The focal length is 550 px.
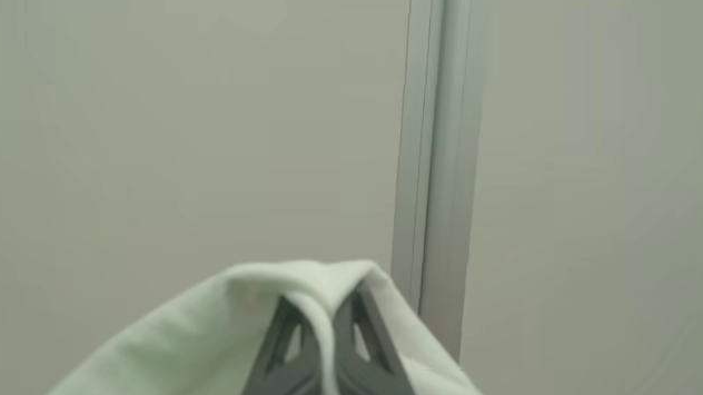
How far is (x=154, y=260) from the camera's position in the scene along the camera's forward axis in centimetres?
36.8

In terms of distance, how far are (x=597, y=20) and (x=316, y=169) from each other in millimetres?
286

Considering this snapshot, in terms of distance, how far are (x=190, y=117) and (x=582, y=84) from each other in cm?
33.1

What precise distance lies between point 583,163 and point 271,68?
281 mm

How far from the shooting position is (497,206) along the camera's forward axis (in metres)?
0.459

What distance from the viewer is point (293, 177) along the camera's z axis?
40.3 centimetres

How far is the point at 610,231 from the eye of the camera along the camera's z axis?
493mm

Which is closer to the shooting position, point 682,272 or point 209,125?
point 209,125

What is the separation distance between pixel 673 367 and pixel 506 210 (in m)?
0.243

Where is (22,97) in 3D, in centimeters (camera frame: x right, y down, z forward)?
(-21.0, -6.4, 34.7)

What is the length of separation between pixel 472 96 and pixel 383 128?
8.3 centimetres

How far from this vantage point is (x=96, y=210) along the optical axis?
1.174 ft

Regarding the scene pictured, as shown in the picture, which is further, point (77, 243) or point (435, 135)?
point (435, 135)

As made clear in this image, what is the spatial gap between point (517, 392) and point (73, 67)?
1.388ft

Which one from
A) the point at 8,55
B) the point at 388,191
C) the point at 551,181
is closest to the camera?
the point at 8,55

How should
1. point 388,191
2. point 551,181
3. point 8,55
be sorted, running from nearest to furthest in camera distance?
point 8,55, point 388,191, point 551,181

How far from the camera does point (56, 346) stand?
0.345m

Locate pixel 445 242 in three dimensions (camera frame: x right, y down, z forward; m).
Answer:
(0.076, 0.037, 0.444)

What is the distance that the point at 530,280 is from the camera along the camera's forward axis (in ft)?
1.529

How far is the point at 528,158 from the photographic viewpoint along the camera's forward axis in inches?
18.49

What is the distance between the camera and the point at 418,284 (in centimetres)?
43.6

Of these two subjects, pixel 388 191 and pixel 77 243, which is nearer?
pixel 77 243

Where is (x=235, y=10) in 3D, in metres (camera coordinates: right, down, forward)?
(-0.081, -0.129, 0.394)
